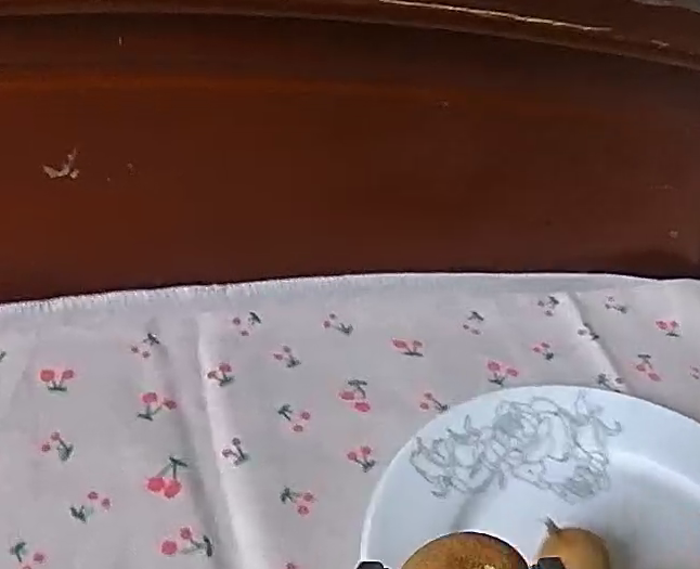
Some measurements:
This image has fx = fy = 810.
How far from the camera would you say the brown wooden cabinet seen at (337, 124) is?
Maybe 0.328 m.
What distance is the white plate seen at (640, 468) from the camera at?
I'd say 0.317 m.
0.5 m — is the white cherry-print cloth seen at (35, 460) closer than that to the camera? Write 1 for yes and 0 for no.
1
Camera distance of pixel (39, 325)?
It's roughly 0.326 m from the lens.
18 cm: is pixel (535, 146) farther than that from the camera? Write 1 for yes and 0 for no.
1
